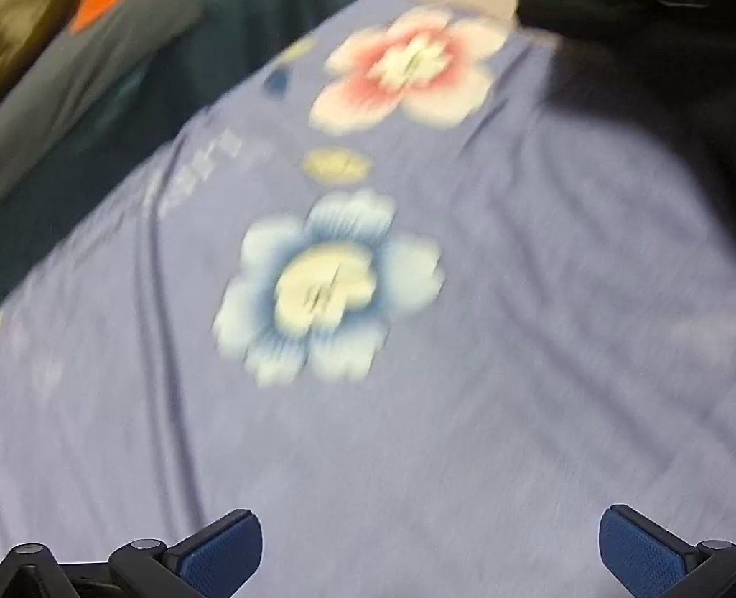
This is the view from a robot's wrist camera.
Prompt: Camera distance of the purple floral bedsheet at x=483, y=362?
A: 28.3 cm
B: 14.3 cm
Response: A: 28.3 cm

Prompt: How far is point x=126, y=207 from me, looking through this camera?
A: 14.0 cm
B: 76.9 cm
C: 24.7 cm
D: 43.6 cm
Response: D: 43.6 cm

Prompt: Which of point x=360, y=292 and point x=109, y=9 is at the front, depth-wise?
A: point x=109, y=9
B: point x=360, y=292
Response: B: point x=360, y=292

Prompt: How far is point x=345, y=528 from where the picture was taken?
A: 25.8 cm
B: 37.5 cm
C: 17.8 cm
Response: A: 25.8 cm

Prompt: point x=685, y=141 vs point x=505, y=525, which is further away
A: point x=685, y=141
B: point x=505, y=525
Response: A: point x=685, y=141

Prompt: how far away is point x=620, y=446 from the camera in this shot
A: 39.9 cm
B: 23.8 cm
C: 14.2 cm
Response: B: 23.8 cm

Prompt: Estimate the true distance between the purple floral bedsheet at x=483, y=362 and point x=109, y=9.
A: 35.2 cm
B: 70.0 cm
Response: B: 70.0 cm

